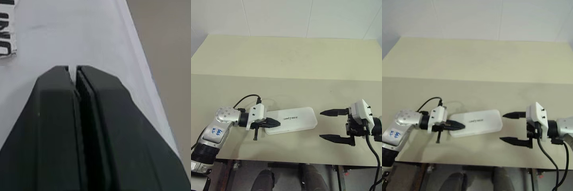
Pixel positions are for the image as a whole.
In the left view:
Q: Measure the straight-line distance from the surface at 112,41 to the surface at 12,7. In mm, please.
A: 32 mm.
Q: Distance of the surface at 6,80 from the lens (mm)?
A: 100 mm.
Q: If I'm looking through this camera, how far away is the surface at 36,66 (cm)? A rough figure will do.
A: 10 cm.
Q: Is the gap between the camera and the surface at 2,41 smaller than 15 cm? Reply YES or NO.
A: YES.
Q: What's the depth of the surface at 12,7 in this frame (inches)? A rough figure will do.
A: 4 in.
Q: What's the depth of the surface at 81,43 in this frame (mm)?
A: 108 mm.
